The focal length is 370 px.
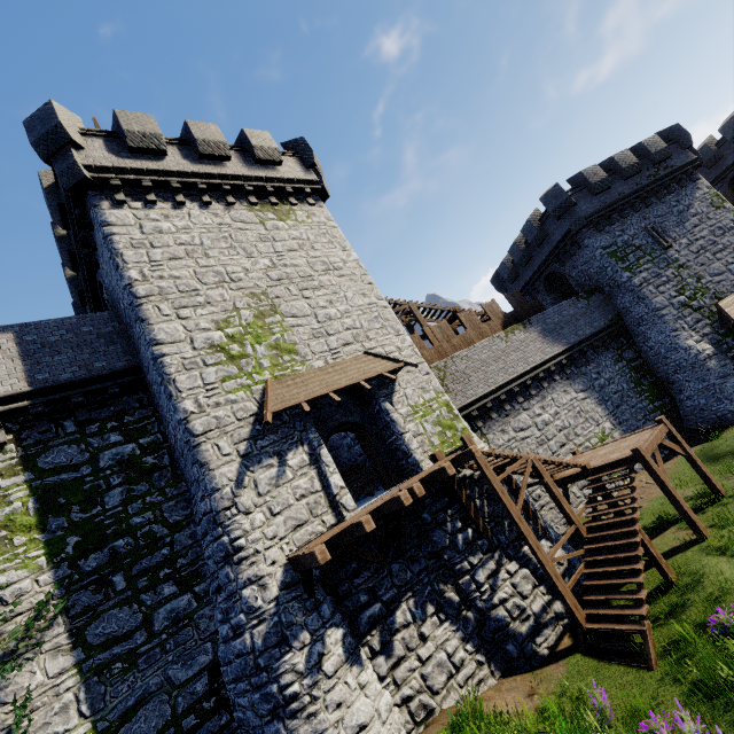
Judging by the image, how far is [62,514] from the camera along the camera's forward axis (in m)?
10.5

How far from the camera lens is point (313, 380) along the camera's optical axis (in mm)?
12453

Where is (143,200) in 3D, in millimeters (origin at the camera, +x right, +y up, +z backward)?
(-8262, 6181, -13594)

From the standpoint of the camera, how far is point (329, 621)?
30.5ft

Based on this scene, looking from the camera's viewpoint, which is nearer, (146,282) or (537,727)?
(537,727)

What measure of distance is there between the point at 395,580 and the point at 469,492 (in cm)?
415

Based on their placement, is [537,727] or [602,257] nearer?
[537,727]

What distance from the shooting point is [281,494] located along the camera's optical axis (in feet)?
34.3

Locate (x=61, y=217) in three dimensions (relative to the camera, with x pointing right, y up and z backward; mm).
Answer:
(-12102, 5926, -14531)

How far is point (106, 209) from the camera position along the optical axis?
12680mm

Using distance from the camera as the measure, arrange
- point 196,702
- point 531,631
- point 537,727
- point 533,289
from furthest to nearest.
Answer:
1. point 533,289
2. point 531,631
3. point 196,702
4. point 537,727

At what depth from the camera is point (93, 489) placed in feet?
36.3

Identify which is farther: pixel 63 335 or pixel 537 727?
pixel 63 335

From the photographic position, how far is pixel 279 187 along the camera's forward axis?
1698 centimetres

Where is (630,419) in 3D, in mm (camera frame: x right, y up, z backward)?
(14882, -2950, -20750)

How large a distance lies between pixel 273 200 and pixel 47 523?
14314 millimetres

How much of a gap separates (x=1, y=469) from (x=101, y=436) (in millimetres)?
2386

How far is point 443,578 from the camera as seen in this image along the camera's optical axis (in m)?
11.6

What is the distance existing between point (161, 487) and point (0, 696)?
5313mm

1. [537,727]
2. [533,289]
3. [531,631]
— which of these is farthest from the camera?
[533,289]

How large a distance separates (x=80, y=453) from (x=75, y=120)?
11988 mm

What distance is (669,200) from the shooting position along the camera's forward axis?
24016mm

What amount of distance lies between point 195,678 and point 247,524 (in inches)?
182
